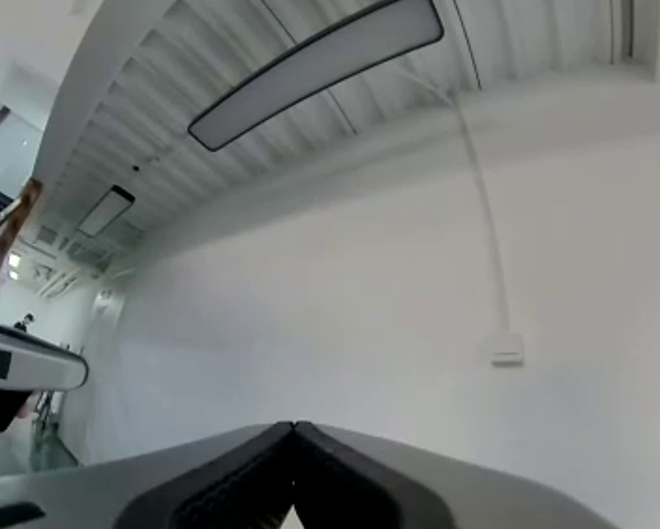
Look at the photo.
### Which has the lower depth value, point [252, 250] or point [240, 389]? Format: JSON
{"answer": "point [240, 389]"}

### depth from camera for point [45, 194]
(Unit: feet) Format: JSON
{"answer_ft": 6.1}

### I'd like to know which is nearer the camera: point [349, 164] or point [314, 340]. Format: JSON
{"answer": "point [314, 340]"}

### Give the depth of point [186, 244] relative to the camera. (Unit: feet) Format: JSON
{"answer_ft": 6.6}

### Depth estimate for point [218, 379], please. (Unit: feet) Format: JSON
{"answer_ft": 3.9}

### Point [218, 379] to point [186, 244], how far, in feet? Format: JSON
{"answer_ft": 4.0}

